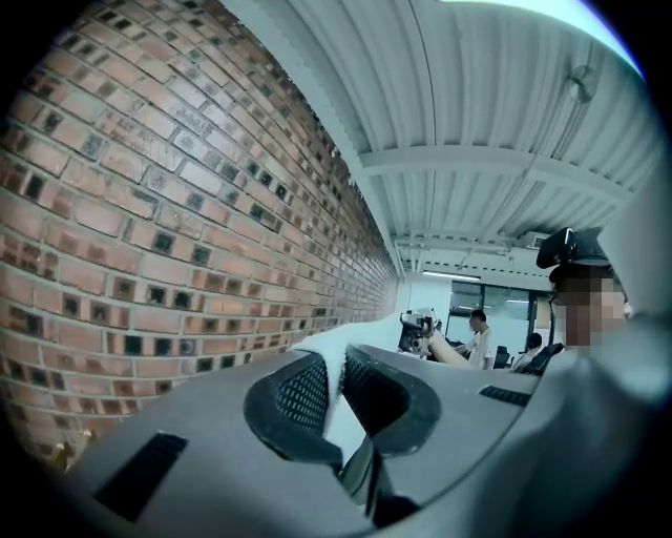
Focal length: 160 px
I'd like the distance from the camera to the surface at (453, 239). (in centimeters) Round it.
219
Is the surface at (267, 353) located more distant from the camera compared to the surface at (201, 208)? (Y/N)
Y.
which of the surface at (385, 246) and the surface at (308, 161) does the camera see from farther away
surface at (385, 246)
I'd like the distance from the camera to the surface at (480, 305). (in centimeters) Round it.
315
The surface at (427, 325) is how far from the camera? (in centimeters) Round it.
43
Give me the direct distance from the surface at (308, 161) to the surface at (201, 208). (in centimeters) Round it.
50
